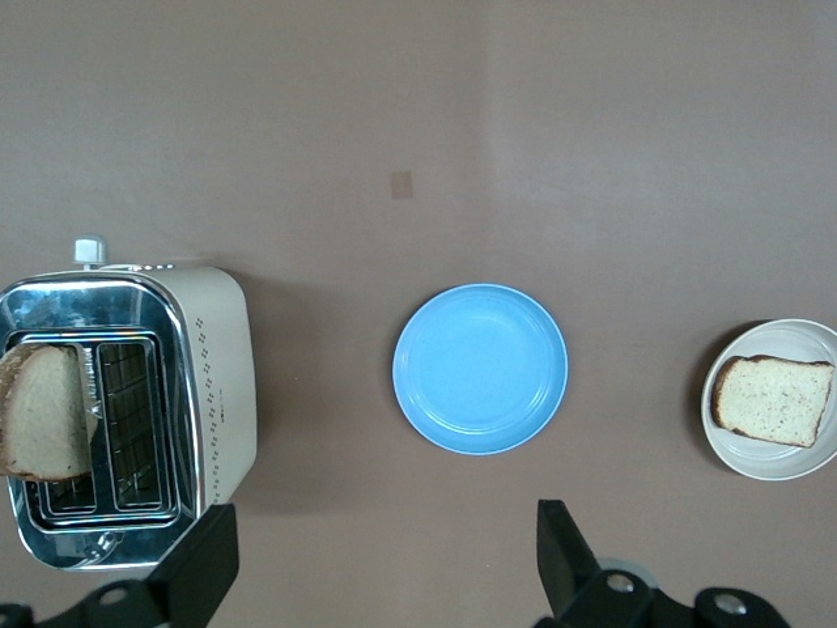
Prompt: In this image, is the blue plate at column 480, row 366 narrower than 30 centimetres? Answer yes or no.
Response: Yes

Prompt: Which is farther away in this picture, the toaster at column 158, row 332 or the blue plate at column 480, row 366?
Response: blue plate

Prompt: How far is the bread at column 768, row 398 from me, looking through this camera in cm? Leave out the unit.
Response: 59.8

